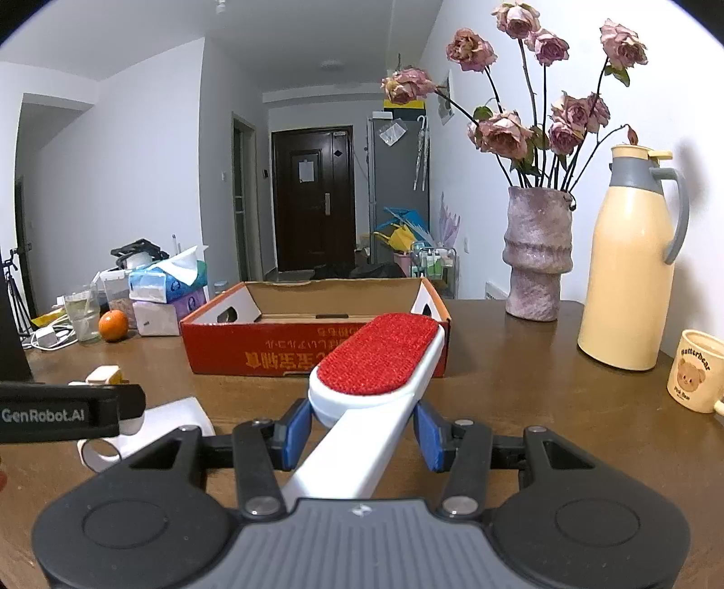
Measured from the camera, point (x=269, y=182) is 14.3 feet away.
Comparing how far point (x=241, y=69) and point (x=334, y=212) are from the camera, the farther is point (x=334, y=212).
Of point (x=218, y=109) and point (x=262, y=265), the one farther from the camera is point (x=262, y=265).
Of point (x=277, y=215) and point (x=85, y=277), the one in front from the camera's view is point (x=85, y=277).
